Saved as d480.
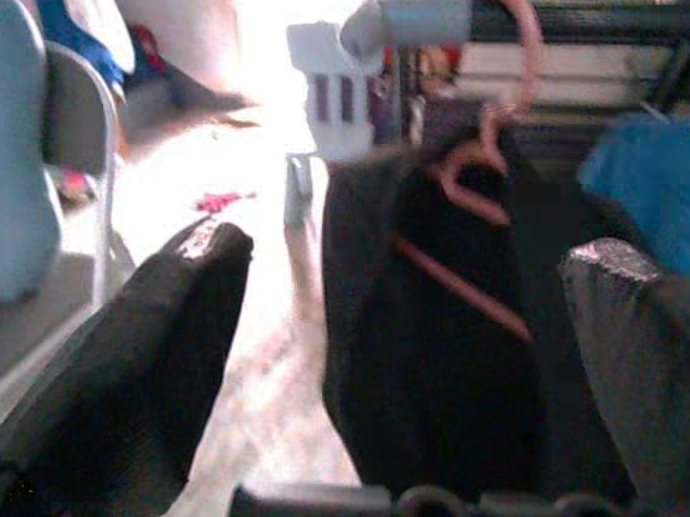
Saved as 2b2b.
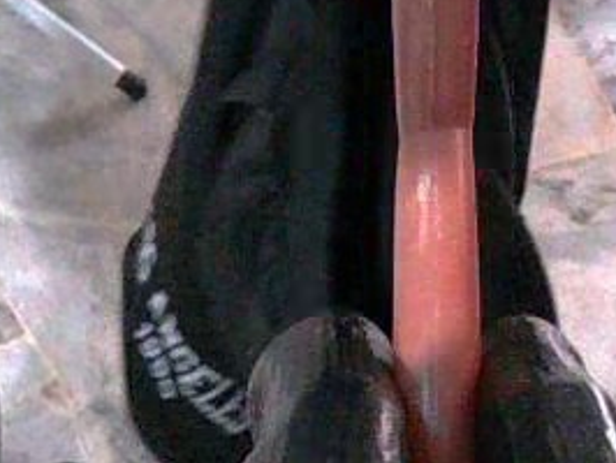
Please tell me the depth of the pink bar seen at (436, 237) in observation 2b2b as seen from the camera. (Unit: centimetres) 9.4 centimeters
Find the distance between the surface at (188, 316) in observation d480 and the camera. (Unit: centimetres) 7.1 centimeters
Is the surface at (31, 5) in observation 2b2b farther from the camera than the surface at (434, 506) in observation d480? Yes
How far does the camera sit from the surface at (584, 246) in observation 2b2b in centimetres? 101.7 centimeters
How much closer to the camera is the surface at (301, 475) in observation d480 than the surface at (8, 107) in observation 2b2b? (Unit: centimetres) 20.2 centimeters
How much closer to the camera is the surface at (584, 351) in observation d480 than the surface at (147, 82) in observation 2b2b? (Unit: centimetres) 104.5 centimeters
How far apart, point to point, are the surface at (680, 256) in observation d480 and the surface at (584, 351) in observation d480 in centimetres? 32.8 centimeters
